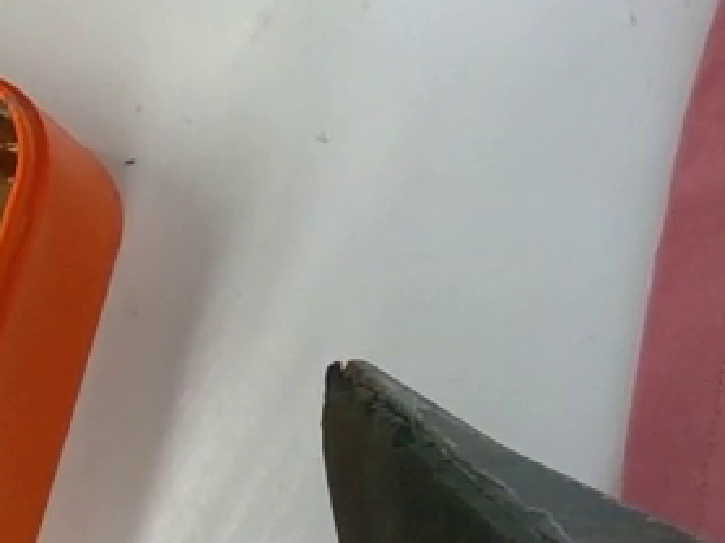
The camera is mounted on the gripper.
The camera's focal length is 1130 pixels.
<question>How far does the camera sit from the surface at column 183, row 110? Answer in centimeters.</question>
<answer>26.5 centimeters</answer>
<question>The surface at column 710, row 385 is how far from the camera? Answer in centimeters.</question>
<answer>24.4 centimeters</answer>
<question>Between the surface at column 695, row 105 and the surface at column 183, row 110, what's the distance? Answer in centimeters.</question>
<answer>10.8 centimeters</answer>
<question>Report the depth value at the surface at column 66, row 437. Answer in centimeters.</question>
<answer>25.3 centimeters</answer>
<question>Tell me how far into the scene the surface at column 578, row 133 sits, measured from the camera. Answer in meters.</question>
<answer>0.257 meters</answer>
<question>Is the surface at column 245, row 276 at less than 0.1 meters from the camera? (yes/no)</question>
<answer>no</answer>
